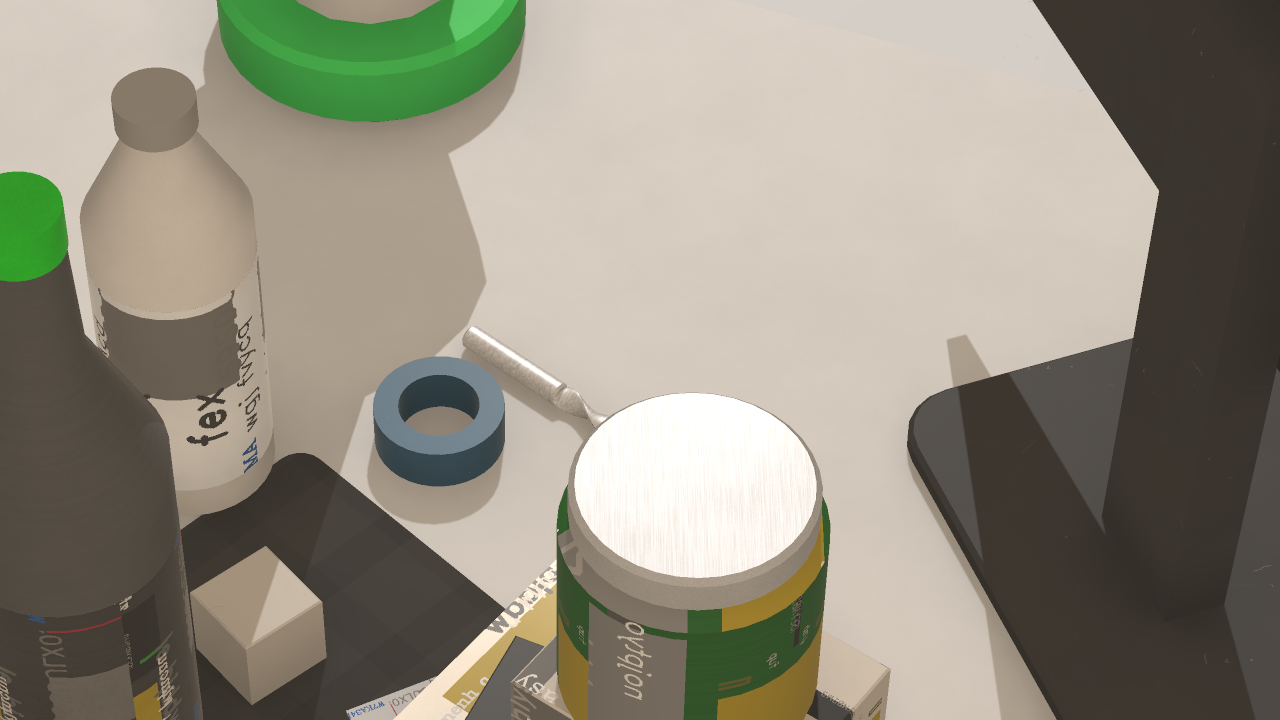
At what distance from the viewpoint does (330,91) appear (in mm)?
1519

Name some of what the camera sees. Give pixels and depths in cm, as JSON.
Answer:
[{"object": "cube", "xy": [258, 624], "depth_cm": 130.5}]

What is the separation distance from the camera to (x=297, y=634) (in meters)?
1.315

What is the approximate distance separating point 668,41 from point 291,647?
0.382 metres

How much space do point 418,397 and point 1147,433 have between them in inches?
11.56

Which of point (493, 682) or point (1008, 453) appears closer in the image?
point (493, 682)

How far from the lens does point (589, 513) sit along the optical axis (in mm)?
1081

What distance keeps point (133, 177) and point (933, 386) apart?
0.350 m

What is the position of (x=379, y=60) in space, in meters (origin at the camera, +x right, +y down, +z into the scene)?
(-0.110, -0.127, 1.511)

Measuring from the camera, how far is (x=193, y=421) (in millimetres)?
1345

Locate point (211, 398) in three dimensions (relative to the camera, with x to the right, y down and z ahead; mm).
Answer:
(-161, 14, 1338)

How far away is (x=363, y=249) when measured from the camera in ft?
4.870

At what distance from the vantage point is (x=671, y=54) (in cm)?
156.8

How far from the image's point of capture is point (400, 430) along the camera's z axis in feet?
4.567

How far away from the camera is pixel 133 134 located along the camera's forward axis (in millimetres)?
1258

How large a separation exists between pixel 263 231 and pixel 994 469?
32.5cm

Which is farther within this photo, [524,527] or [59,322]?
[524,527]

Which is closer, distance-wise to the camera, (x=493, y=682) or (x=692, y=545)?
(x=692, y=545)
